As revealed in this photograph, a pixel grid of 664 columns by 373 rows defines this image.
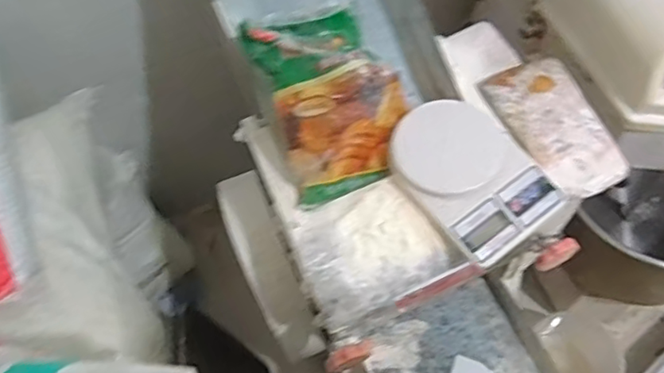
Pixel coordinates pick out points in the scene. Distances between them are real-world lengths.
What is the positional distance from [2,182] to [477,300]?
2.583 ft

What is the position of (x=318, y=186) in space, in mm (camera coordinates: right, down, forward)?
(-16, 0, 766)

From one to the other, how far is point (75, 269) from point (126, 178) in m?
0.40

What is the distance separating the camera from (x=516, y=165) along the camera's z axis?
73.3cm

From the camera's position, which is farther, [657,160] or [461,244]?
[657,160]

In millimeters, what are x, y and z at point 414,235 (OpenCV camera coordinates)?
(106, 62, 725)

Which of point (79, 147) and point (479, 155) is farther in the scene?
point (79, 147)

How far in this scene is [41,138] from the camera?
94.6 centimetres

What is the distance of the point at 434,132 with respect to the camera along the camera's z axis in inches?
29.82

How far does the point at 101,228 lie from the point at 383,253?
0.57 meters

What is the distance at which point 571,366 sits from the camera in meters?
1.35

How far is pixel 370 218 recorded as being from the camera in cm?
73.4

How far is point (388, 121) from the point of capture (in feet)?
2.54

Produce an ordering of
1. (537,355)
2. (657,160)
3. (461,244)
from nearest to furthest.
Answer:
(461,244) → (657,160) → (537,355)

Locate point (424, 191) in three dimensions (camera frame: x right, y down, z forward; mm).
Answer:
(118, 6, 728)

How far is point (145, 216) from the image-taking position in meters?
1.36

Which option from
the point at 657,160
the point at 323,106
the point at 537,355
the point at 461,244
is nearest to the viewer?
the point at 461,244

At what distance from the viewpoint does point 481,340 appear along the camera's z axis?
1027 millimetres

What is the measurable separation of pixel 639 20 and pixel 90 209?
92.2cm

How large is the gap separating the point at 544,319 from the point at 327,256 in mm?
806

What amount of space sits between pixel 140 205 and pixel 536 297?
963 millimetres

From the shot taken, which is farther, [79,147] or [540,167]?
[79,147]

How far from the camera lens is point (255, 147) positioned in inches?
32.16
